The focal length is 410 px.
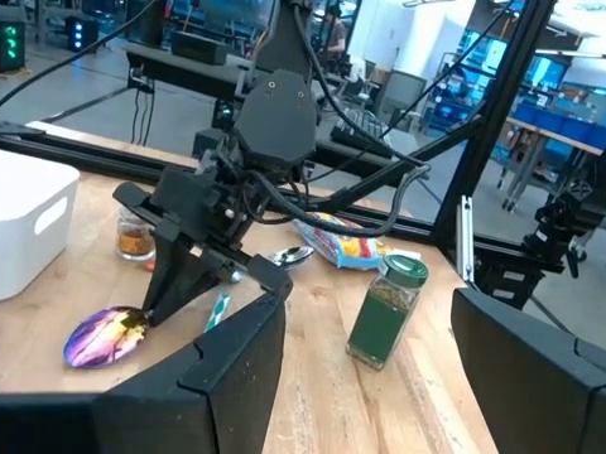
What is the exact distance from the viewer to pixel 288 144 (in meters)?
0.31

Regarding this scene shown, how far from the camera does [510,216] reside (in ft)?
12.97

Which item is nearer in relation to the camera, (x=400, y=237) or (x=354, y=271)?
(x=354, y=271)

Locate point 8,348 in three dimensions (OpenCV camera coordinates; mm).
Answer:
(-216, 90, 310)

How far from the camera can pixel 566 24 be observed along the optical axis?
422.2 cm

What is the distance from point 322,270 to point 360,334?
16.2 centimetres

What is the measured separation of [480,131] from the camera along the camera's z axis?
0.65m

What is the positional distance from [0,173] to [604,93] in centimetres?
513.6

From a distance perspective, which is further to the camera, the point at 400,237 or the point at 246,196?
the point at 400,237

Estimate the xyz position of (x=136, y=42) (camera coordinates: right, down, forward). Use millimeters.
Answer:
(-399, -447, 1011)

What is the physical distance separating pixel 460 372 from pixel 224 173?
1.029ft

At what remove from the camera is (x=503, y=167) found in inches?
200.56

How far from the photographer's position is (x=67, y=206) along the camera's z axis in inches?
16.10

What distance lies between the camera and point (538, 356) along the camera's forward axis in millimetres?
66

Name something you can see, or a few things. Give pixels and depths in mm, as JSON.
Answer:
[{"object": "green-lidded spice jar", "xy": [383, 309], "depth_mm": 371}]

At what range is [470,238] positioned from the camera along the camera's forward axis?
2.194 feet

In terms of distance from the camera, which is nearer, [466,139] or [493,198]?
[466,139]

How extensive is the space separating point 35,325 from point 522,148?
5.30 metres
